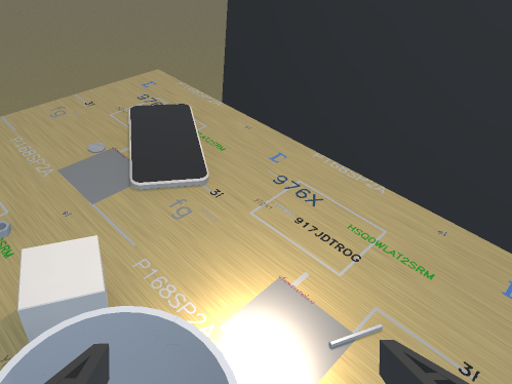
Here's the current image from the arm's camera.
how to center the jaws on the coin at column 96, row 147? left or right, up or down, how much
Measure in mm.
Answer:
131 millimetres left / 60 millimetres up
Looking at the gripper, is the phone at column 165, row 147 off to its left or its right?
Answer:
Left
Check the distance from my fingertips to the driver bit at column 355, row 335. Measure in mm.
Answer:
197 millimetres
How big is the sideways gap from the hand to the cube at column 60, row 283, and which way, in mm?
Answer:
100 millimetres left
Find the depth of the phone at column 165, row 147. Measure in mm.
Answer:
453 millimetres
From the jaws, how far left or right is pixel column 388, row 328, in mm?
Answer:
115 millimetres right
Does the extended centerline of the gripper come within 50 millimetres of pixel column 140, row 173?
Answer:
No
